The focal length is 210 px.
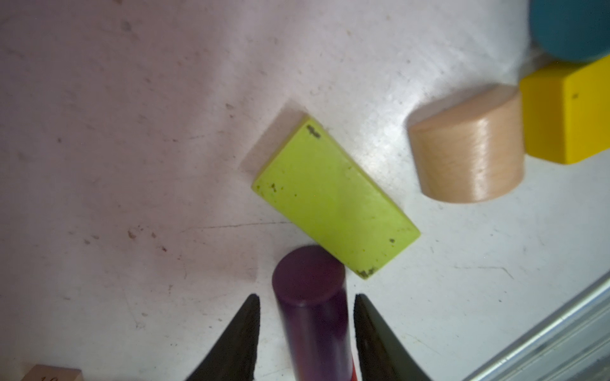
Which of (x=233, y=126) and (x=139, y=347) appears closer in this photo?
(x=233, y=126)

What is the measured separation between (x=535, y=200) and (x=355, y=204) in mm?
87

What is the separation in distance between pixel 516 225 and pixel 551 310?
0.071 metres

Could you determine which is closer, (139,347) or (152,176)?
(152,176)

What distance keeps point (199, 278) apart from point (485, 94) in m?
0.138

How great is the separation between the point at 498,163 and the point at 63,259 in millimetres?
178

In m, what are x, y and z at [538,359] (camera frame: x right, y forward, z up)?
(0.151, 0.138, -0.105)

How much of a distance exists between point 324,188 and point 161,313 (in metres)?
0.109

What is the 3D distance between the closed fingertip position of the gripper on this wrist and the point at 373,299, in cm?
4.0

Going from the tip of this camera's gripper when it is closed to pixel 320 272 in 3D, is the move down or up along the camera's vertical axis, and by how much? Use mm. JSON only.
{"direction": "up", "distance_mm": 20}

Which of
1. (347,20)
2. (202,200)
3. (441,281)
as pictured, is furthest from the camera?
(441,281)

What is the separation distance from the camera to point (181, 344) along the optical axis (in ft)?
0.393

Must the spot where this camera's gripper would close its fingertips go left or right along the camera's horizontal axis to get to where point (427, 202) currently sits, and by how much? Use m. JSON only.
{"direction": "right", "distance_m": 0.052}

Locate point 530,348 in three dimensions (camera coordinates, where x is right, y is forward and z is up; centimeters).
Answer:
(14.0, 13.3, -9.4)

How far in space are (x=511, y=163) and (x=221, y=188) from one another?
0.339ft

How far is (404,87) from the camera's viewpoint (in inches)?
2.95

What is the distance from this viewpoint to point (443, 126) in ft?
0.228

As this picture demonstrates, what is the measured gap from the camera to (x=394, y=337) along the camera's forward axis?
0.069m

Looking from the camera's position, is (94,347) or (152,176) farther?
(94,347)

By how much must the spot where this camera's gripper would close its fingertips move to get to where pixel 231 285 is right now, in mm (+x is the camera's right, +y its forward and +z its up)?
(-37, 10, 5)

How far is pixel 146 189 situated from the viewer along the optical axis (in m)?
0.085

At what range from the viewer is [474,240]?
0.101 meters

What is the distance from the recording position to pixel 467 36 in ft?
0.230

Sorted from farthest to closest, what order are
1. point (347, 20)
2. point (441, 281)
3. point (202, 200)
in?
1. point (441, 281)
2. point (202, 200)
3. point (347, 20)

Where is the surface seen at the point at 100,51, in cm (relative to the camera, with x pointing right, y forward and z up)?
(-6.4, 6.7, 4.0)

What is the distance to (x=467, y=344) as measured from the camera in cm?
13.1

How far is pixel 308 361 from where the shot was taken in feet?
0.271
